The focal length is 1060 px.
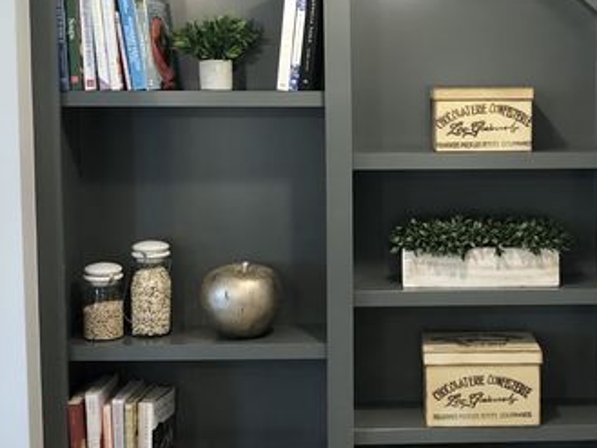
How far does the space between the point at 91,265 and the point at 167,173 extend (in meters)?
0.29

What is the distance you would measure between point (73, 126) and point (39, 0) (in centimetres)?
32

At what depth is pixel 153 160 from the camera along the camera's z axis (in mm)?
2719

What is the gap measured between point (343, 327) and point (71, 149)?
779 mm

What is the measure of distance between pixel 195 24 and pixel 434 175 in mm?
702

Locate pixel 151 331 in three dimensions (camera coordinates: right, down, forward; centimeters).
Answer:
(-34, 25, 260)

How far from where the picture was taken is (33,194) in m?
2.47

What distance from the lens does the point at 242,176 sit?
8.90ft

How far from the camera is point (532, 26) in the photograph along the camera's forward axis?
2576mm

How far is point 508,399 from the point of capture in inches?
98.3

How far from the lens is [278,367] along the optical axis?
109 inches

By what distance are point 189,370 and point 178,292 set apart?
202 millimetres

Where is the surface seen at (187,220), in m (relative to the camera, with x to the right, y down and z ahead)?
(-0.28, -0.01, 2.73)

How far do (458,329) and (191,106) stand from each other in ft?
2.90

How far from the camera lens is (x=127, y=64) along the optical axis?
250 cm

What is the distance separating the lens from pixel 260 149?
8.86 feet

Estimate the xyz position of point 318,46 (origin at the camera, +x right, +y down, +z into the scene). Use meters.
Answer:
(0.05, -0.42, 2.49)

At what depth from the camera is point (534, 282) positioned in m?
2.48
